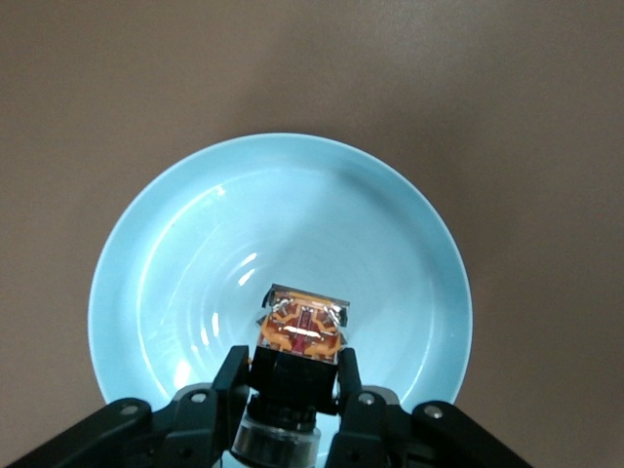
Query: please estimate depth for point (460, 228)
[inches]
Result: 8.0
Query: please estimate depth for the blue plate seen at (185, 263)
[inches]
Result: 7.5
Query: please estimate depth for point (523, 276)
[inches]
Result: 8.1
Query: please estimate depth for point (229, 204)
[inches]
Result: 7.4
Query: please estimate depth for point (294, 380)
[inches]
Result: 5.4
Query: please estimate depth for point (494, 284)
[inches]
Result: 8.1
